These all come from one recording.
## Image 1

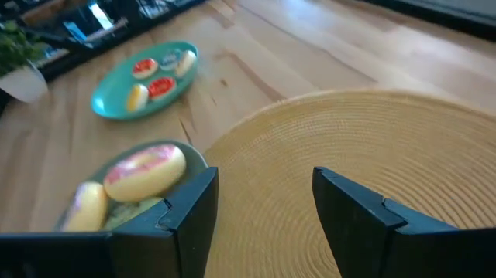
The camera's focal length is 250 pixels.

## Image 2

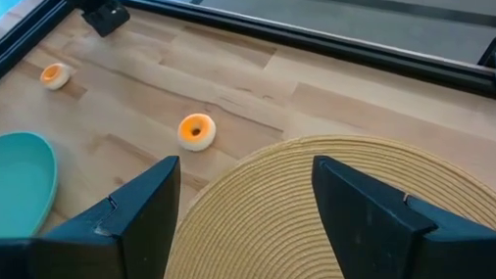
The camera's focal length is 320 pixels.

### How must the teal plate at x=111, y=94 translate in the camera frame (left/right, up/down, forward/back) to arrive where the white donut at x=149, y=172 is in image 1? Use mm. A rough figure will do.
Right by 151 mm, then down by 111 mm, then back by 213 mm

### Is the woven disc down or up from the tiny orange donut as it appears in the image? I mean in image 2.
Down

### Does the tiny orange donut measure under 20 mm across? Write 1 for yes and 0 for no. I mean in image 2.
0

